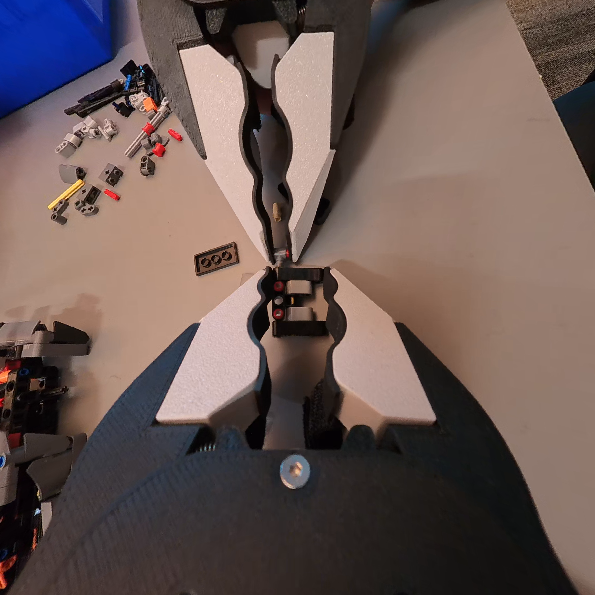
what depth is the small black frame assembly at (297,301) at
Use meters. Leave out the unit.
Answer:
0.152
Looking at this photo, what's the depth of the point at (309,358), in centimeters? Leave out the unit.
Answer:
14.5
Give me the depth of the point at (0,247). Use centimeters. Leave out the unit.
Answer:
23.5
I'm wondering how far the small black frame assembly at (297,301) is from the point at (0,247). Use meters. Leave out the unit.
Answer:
0.296
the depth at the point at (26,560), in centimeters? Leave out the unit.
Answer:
14.5
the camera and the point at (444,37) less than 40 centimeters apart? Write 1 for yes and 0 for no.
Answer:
1
